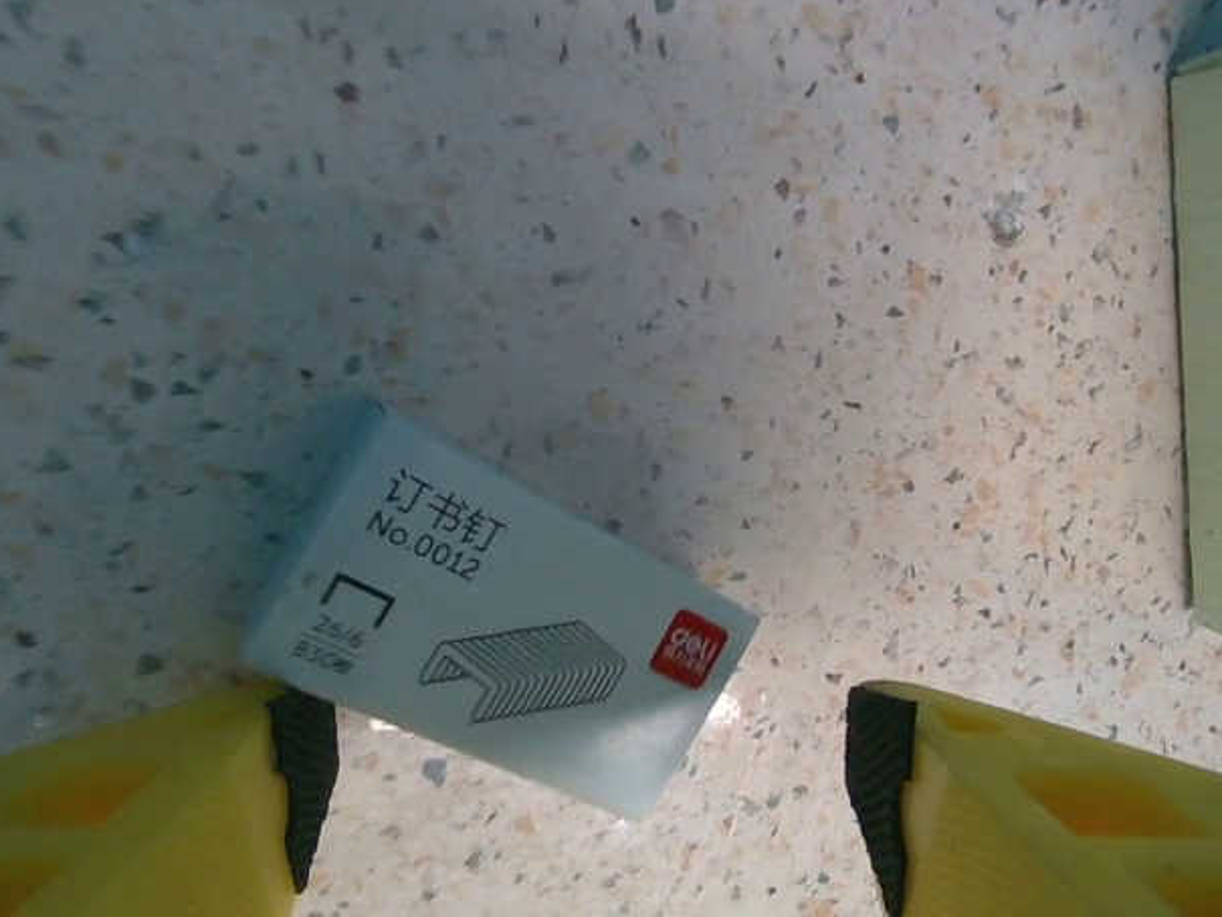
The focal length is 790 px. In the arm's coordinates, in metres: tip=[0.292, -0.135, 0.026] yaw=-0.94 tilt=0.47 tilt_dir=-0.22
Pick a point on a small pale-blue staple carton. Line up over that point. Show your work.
Small pale-blue staple carton: pixel (501, 610)
Where the gripper would land: (581, 713)
Error right in the picture ≈ -0.009 m
Error up in the picture ≈ 0.014 m
Picture right, in the arm's axes = (cos(yaw), sin(yaw)) = (cos(-0.94), sin(-0.94)) = (0.590, -0.808)
Picture up, in the arm's axes = (-sin(yaw), cos(yaw)) = (0.808, 0.590)
Move = error right * picture right + error up * picture up = -0.009 * (0.590, -0.808) + 0.014 * (0.808, 0.590) = (0.006, 0.016) m
Goal = tip + move = (0.292, -0.135) + (0.006, 0.016) = (0.298, -0.119) m
Length of the move = sqrt(0.006^2 + 0.016^2) = 0.017 m
Lined up before moving (within 0.02 m)? 0.017 < 0.02, so yes
